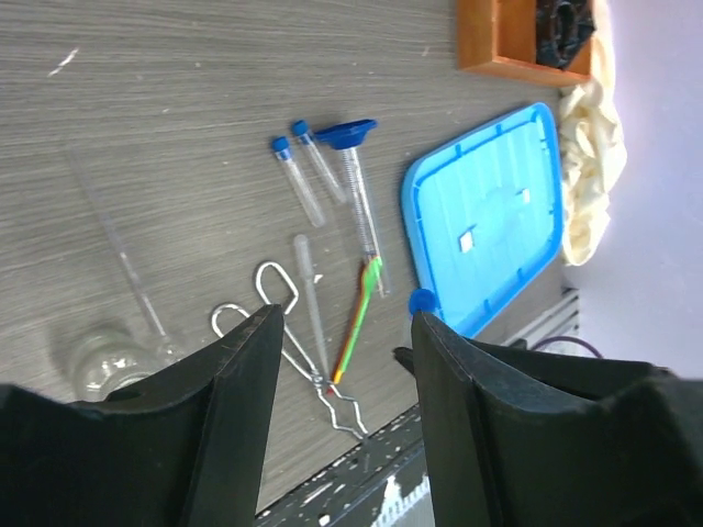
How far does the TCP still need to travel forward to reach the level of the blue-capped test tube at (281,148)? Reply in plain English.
Around 21.2 cm forward.

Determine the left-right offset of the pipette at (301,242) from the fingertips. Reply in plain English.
Roughly 4.2 cm to the left for the pipette at (301,242).

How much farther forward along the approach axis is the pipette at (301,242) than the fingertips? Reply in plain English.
17.1 cm forward.

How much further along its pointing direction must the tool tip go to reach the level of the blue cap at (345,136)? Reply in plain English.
Around 22.0 cm forward.

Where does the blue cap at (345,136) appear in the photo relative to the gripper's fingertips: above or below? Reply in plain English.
In the photo, the blue cap at (345,136) is above the gripper's fingertips.

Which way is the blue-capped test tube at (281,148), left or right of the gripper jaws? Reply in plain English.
Left, as far as I can tell.

